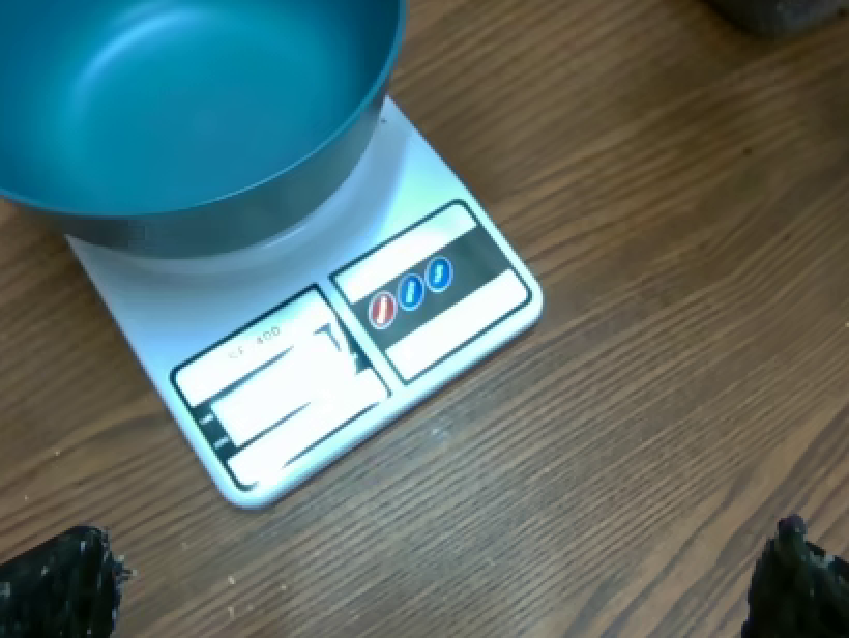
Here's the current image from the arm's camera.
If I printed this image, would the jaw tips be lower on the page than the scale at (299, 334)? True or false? true
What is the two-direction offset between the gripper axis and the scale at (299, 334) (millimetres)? left by 58, down by 47
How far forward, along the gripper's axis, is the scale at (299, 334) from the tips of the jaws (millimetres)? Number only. 169
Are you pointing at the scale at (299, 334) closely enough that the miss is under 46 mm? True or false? false
